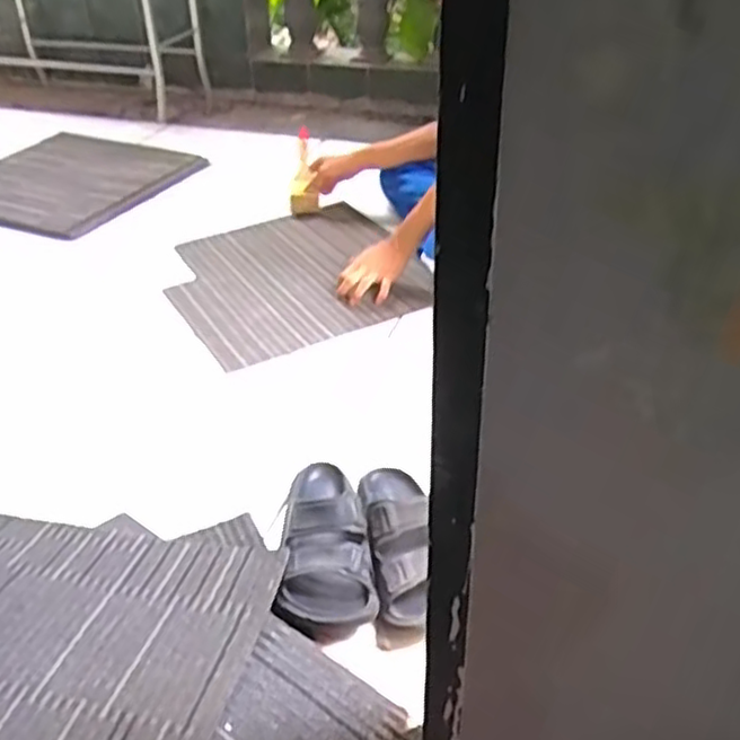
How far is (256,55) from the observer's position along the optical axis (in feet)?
7.569

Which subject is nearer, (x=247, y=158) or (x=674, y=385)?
(x=674, y=385)

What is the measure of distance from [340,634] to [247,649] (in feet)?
0.347

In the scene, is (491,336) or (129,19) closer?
(491,336)

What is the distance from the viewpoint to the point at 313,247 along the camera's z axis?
1616 mm

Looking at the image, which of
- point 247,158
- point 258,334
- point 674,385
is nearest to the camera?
point 674,385

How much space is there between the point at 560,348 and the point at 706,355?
0.056 meters

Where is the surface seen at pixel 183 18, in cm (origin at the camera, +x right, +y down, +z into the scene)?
(-54.2, -102.1, 225.7)

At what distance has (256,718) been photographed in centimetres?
73.8

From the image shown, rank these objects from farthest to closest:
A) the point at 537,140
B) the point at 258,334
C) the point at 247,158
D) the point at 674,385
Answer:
the point at 247,158, the point at 258,334, the point at 674,385, the point at 537,140

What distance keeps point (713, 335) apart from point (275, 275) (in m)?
1.268

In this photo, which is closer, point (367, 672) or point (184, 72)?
point (367, 672)

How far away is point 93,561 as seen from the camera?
918 millimetres

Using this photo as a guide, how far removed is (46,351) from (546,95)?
5.365ft

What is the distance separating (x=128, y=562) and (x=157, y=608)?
0.093m

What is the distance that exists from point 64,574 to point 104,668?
155 millimetres

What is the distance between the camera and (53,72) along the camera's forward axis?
8.052ft

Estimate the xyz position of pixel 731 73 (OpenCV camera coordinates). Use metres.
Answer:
(0.114, -0.093, 0.245)

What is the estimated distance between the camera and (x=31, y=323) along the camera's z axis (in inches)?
65.58

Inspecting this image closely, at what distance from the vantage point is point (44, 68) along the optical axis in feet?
7.910

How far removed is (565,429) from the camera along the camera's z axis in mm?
343

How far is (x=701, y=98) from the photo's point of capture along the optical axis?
0.250 m

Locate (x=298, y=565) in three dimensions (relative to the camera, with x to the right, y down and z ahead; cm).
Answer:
(-8.1, 22.0, 87.4)
